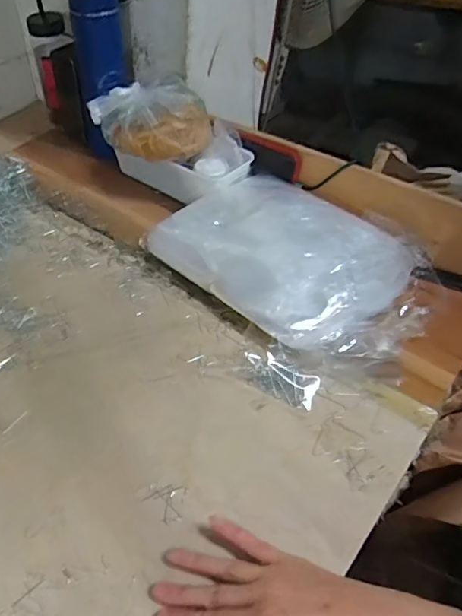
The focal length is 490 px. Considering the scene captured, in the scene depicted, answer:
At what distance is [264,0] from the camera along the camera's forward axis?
76.8 centimetres

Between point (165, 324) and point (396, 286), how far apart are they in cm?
25.4

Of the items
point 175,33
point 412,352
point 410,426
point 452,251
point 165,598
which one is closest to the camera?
point 165,598

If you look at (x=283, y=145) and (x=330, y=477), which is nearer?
(x=330, y=477)

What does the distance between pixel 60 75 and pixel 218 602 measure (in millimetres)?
736

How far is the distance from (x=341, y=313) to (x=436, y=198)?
7.16 inches

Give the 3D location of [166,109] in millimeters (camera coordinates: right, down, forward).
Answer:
(-84, -240, 633)

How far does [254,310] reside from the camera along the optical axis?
1.748ft

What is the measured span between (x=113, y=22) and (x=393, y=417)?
0.59 meters

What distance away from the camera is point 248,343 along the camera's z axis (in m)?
0.53

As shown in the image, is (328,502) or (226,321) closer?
(328,502)

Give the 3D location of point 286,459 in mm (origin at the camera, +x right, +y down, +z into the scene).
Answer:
(51, 142, 445)

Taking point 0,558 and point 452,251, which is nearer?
point 0,558

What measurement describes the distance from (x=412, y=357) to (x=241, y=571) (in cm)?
29.7

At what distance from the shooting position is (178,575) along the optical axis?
1.149 ft

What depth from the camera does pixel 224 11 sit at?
721 mm

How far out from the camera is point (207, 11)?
0.69m

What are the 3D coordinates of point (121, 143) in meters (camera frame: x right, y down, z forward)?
(-0.147, -0.213, 0.662)

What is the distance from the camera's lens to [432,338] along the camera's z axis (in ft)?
1.81

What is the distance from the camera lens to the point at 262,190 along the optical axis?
643 mm

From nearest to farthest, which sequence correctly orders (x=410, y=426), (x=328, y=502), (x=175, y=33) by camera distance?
(x=328, y=502), (x=410, y=426), (x=175, y=33)

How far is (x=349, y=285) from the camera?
1.762 feet

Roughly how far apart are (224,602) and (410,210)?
19.11 inches
